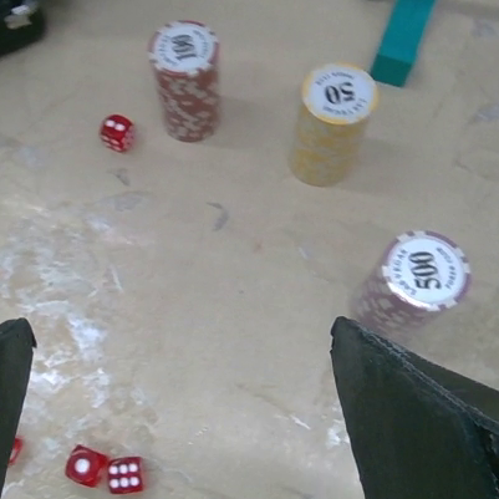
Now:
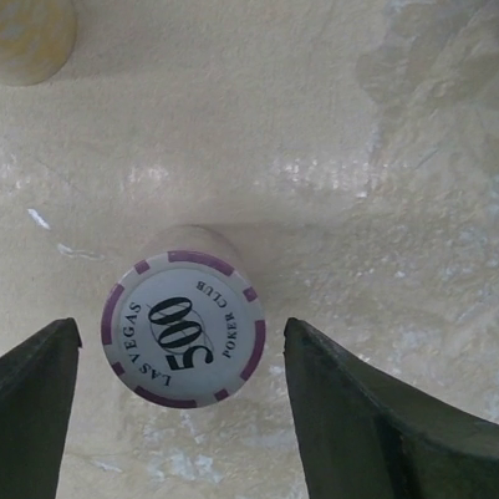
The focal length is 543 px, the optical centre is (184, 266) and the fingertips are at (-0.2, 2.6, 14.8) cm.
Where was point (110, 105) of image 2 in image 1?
[359, 206]
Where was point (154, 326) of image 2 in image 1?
[411, 263]
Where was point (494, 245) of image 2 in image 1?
out of view
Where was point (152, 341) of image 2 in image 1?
[409, 270]
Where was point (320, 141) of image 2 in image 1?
[477, 253]
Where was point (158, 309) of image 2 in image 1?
[415, 255]
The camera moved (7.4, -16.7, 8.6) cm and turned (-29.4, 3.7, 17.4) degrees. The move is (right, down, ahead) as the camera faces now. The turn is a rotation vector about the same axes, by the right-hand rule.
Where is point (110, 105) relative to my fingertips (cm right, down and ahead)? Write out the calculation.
Match in image 1: (359, 206)
Lens distortion: small
Corrected for the turn = (359, 206) rotated by (29.4, -3.7, -17.4) degrees = (278, -177)
Parallax in y = -177 − 105 = -282 px
Pixels from centre = -177 − 266 = -443 px
Depth = (focal length × move down − pixels from centre × move ahead) ÷ parallax = (543 × (-16.7) − (-443) × 8.6) ÷ (-282) = (-9068.1 − (-3809.8)) ÷ (-282) = -5258.3 ÷ (-282) = 18.6 cm
Right of the camera = (x − centre x) × depth ÷ focal length = (110 − 184) × 18.6 ÷ 543 = -2.5 cm
Down from the camera = (y − centre y) × depth ÷ focal length = (105 − 266) × 18.6 ÷ 543 = -5.5 cm
Offset = (right, down, depth) − fingertips = (-2.5, -5.5, 18.6) − (-0.2, 2.6, 14.8) = (-2.3, -8.1, 3.8) cm
Between the fingers? no
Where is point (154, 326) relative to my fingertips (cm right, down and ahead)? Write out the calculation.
Match in image 1: (411, 263)
Lens distortion: small
Corrected for the turn = (411, 263) rotated by (29.4, -3.7, -17.4) degrees = (348, -115)
Parallax in y = -115 − 326 = -441 px
Pixels from centre = -115 − 266 = -381 px
Depth = (focal length × move down − pixels from centre × move ahead) ÷ parallax = (543 × (-16.7) − (-381) × 8.6) ÷ (-441) = (-9068.1 − (-3276.6)) ÷ (-441) = -5791.5 ÷ (-441) = 13.1 cm
Right of the camera = (x − centre x) × depth ÷ focal length = (154 − 184) × 13.1 ÷ 543 = -0.7 cm
Down from the camera = (y − centre y) × depth ÷ focal length = (326 − 266) × 13.1 ÷ 543 = 1.4 cm
Offset = (right, down, depth) − fingertips = (-0.7, 1.4, 13.1) − (-0.2, 2.6, 14.8) = (-0.5, -1.2, -1.7) cm
Between the fingers? no
